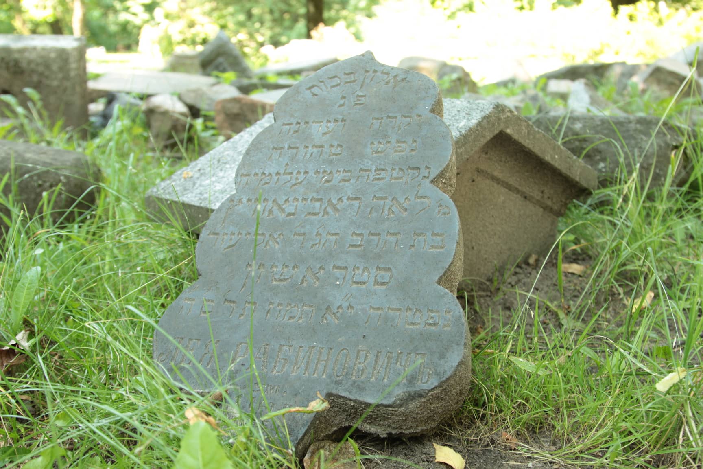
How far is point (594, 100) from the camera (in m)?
4.26
